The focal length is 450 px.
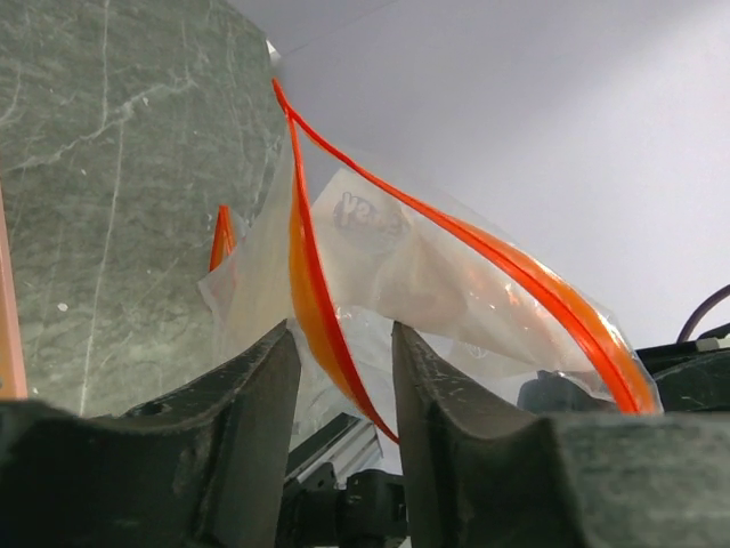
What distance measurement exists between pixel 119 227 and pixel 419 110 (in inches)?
21.49

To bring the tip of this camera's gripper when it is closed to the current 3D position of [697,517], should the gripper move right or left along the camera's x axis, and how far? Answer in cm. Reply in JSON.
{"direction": "right", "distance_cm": 2.1}

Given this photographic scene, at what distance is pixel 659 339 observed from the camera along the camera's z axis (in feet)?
2.123

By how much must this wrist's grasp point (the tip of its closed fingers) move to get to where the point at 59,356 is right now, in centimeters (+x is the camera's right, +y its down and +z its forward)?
(-23.9, 4.4, 19.7)

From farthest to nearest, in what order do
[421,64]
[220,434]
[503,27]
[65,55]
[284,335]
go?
[421,64]
[503,27]
[65,55]
[284,335]
[220,434]

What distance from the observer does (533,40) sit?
710 mm

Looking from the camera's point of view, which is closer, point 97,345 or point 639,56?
point 97,345

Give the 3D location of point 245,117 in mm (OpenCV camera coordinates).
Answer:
(-185, -251, 698)

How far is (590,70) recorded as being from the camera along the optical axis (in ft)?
2.226

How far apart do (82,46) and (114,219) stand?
18.0 centimetres

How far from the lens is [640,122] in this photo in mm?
653

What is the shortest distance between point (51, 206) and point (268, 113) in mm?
467

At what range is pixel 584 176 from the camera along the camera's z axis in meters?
0.684

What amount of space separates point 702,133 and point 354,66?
568 millimetres

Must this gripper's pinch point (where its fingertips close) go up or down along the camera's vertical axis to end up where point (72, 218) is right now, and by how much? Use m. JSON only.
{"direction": "up", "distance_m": 0.070}

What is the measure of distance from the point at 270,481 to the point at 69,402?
0.307 m

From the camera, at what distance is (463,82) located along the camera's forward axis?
754 mm

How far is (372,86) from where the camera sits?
2.674 ft

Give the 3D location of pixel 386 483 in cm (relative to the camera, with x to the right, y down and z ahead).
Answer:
(2.6, 23.7, 51.1)

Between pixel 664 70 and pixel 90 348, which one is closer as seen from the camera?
pixel 90 348

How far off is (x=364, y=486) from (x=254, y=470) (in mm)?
450

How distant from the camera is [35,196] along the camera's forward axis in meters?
0.361

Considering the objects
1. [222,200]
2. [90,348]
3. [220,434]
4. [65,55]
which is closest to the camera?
[220,434]

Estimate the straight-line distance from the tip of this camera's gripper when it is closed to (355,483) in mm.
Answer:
425

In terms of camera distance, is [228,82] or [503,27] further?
[503,27]

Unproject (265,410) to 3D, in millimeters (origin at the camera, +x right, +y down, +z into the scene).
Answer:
(-24, 32, 107)

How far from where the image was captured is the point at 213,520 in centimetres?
7.4
